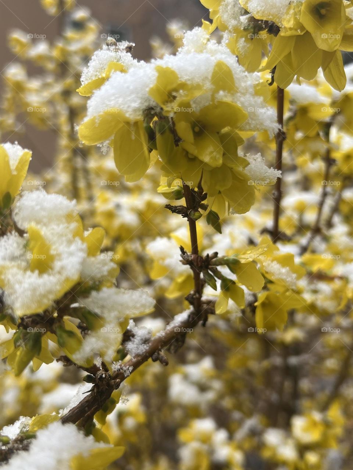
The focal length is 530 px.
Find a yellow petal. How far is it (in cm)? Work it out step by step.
Location: (132, 150)
Edges: (129, 124), (135, 180)
Size in the image = √((135 - 129)² + (180 - 124)²) = 56 px
Real size ≈ 1.5 cm
Depth = focal length · real size / size in the image = 530 · 1.5 / 56 = 14.2 cm
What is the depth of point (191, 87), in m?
0.13
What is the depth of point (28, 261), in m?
0.13
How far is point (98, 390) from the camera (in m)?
0.15
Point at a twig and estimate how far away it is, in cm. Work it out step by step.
Location: (159, 339)
Edges: (82, 426), (202, 191)
Size in the image = √((202 - 82)² + (426 - 191)²) = 264 px
Real size ≈ 8.2 cm
Depth = focal length · real size / size in the image = 530 · 8.2 / 264 = 16.5 cm
